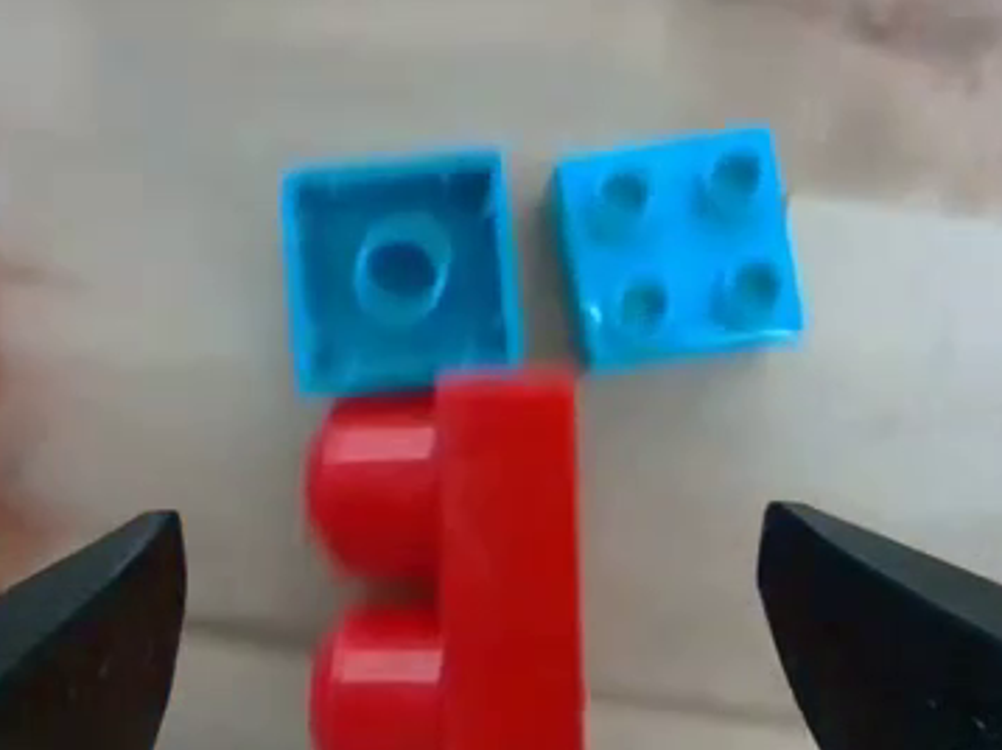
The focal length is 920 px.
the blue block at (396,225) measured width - 3.2cm.
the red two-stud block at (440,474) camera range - 12.1cm.
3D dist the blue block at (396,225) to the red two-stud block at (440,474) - 3.8cm.
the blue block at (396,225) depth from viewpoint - 13.3cm.
